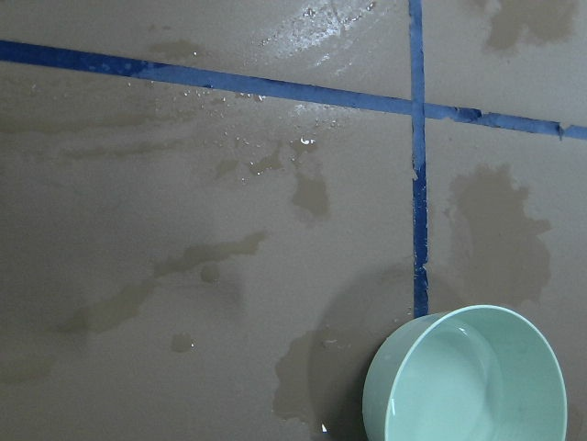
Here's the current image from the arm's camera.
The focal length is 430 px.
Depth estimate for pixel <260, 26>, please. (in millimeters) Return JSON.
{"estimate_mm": 243}

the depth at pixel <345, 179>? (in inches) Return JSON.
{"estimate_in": 10.0}

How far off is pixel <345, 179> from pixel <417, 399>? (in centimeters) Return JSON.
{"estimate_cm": 13.7}

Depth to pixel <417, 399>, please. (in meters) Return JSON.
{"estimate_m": 0.253}

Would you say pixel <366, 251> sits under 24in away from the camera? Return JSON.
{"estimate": true}

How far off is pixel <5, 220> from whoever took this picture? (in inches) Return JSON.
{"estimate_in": 7.7}

